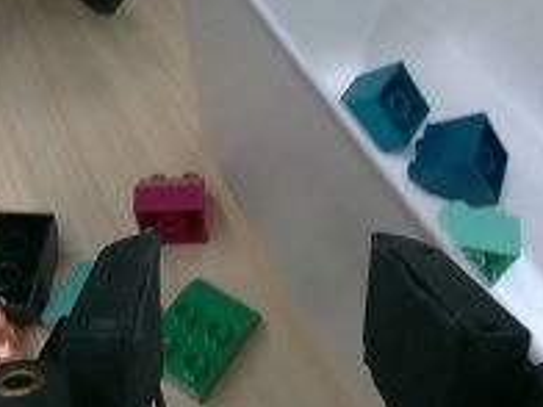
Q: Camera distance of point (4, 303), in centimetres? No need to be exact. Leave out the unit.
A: 24
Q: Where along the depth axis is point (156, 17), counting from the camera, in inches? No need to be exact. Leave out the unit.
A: 15
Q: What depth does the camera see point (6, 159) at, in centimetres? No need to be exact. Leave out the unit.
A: 31
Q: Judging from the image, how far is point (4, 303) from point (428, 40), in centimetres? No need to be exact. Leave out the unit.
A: 26
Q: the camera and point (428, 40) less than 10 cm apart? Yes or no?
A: No
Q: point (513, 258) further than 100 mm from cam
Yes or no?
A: Yes
